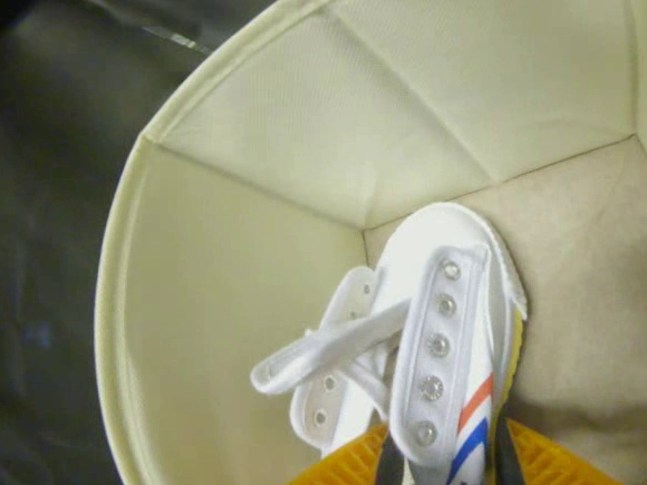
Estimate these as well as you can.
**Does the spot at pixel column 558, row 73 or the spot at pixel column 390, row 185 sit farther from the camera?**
spot at pixel column 390, row 185

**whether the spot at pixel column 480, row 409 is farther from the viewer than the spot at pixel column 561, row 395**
Nope.

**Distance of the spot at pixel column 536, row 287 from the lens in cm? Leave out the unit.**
16.3

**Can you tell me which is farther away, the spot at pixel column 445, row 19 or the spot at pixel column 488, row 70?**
spot at pixel column 488, row 70

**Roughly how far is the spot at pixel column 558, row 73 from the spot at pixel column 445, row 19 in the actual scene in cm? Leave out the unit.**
5.6

